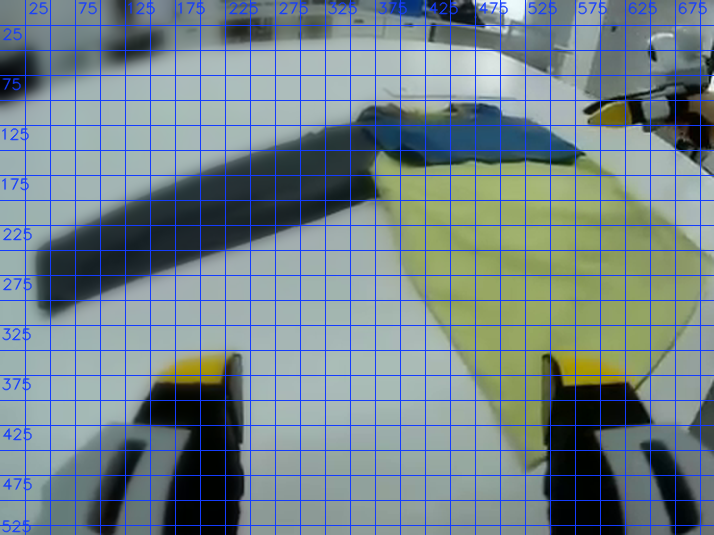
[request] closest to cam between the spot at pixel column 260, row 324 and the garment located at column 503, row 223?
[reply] the spot at pixel column 260, row 324
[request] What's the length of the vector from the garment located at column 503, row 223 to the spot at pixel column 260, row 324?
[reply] 20.6 centimeters
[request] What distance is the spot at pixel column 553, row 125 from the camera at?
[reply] 48.5 centimeters
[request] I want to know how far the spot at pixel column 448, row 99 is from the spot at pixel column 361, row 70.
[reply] 21.1 centimeters
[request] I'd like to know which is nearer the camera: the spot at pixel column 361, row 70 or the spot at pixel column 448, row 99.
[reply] the spot at pixel column 448, row 99
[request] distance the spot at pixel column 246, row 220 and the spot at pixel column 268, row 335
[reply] 10.2 centimeters
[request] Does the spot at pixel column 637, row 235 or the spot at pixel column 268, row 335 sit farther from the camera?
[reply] the spot at pixel column 637, row 235
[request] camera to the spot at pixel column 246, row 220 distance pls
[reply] 25.1 centimeters
